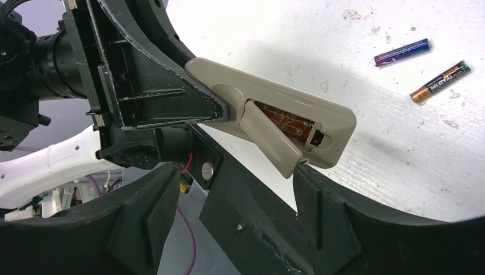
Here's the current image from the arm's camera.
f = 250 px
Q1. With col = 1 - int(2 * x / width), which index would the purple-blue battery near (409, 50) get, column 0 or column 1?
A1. column 0

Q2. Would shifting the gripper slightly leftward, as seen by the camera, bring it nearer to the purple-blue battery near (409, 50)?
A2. no

